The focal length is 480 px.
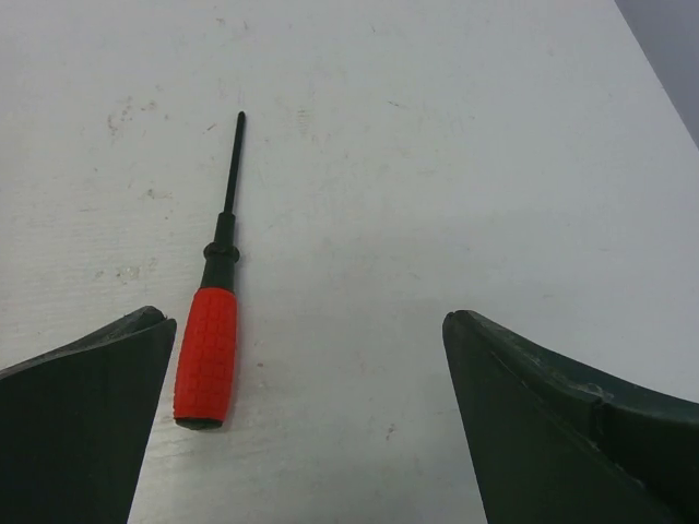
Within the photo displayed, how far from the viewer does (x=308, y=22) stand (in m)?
0.296

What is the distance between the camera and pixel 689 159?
0.294 metres

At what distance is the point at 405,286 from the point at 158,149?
0.147 m

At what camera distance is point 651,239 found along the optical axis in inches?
10.46

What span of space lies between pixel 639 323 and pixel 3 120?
0.344 metres

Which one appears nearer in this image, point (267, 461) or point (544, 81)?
point (267, 461)

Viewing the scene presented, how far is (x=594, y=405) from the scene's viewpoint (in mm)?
79

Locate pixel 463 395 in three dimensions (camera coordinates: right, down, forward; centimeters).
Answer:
(3.3, 3.9, 14.0)

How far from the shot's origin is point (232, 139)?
0.252 meters

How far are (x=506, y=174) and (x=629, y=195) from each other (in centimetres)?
7.2

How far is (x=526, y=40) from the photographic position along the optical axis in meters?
0.316

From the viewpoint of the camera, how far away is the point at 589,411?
78 mm

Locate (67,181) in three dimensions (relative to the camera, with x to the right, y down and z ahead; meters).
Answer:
(-0.143, -0.041, 0.228)

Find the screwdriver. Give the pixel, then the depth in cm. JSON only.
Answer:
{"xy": [209, 349], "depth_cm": 18.5}

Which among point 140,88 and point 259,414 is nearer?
point 259,414

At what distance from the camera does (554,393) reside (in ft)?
0.288

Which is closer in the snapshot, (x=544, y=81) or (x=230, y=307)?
(x=230, y=307)

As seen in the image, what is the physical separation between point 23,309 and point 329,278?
0.456ft
